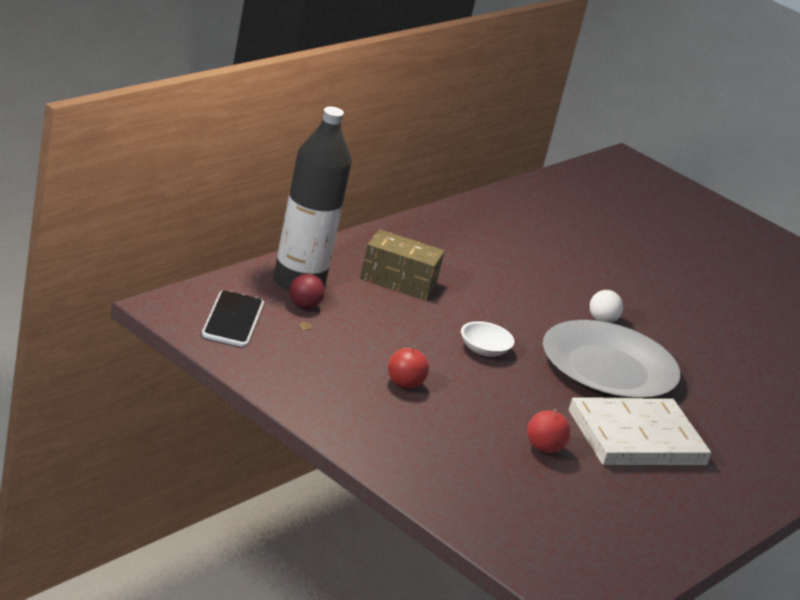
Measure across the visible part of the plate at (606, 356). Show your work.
Real span ≈ 22.8 cm
Edges: (544, 336), (678, 380)
Span in pixels = √((678 - 544)² + (380 - 336)²) = 141 px
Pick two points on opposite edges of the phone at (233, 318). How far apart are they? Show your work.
Real span ≈ 7.3 cm
Edges: (212, 310), (254, 326)
Span in pixels = √((254 - 212)² + (326 - 310)²) = 45 px
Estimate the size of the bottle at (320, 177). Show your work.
Real span ≈ 28.3 cm
Edges: (301, 274), (334, 108)
Span in pixels = √((334 - 301)² + (274 - 108)²) = 169 px
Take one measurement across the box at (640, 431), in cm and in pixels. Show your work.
Real span ≈ 18.2 cm
Edges: (582, 431), (695, 431)
Span in pixels = 695 - 582 = 113 px
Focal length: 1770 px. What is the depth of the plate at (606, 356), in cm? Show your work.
Distance = focal length × real span / span in pixels = 1770 × 22.8 / 141 = 286.2 cm
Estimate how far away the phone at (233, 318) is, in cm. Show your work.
Distance = focal length × real span / span in pixels = 1770 × 7.3 / 45 = 287.1 cm
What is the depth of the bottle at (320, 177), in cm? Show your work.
Distance = focal length × real span / span in pixels = 1770 × 28.3 / 169 = 296.4 cm
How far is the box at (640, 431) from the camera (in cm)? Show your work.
Distance = focal length × real span / span in pixels = 1770 × 18.2 / 113 = 285.1 cm
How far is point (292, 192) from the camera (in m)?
2.85
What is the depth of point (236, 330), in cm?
275.1
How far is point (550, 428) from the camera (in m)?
2.61
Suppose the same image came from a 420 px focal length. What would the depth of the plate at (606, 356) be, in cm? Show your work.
Distance = focal length × real span / span in pixels = 420 × 22.8 / 141 = 67.9 cm
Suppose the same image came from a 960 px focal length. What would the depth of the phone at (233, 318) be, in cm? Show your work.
Distance = focal length × real span / span in pixels = 960 × 7.3 / 45 = 155.7 cm
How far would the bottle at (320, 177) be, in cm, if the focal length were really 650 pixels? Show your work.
Distance = focal length × real span / span in pixels = 650 × 28.3 / 169 = 108.8 cm
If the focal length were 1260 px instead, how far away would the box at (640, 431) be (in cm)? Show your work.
Distance = focal length × real span / span in pixels = 1260 × 18.2 / 113 = 202.9 cm
